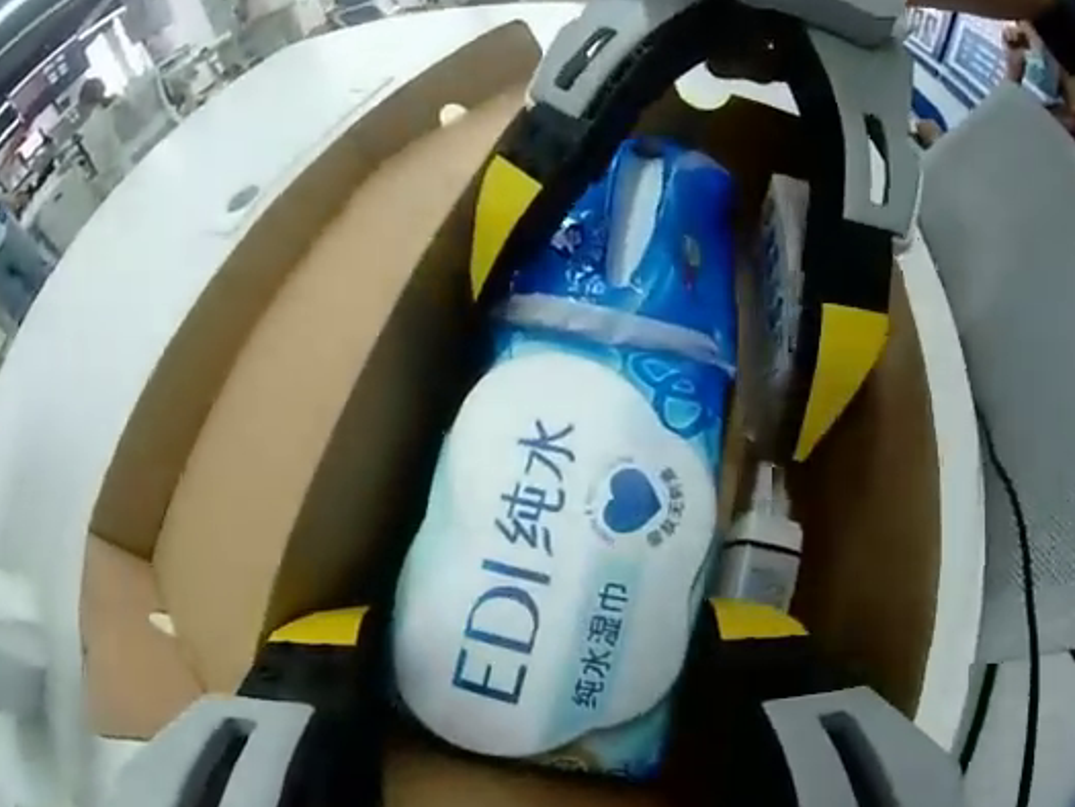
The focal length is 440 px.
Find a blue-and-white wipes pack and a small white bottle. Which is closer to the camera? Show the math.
Blue-and-white wipes pack: pixel (553, 578), depth ≈ 10.1 cm
Small white bottle: pixel (762, 545), depth ≈ 13.1 cm
Compare the depths: 10.1 < 13.1
Closer: blue-and-white wipes pack
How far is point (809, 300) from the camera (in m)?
0.09
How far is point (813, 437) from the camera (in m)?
0.10
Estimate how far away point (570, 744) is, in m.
0.09
